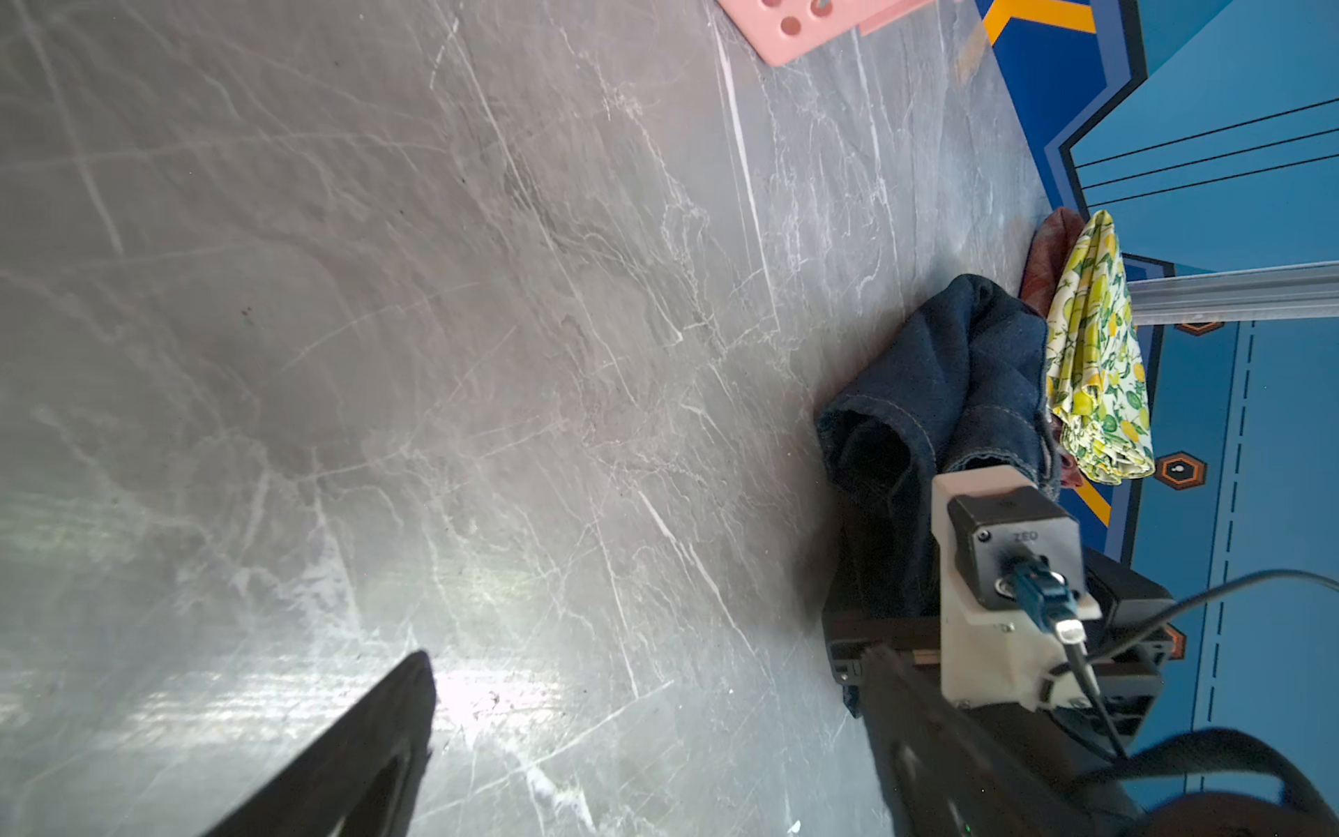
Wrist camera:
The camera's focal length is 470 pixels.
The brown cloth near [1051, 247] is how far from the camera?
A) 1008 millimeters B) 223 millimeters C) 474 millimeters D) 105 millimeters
C) 474 millimeters
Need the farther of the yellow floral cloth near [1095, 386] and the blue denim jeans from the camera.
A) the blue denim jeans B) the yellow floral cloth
B) the yellow floral cloth
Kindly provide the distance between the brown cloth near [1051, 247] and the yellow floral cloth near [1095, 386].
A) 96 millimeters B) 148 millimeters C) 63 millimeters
B) 148 millimeters
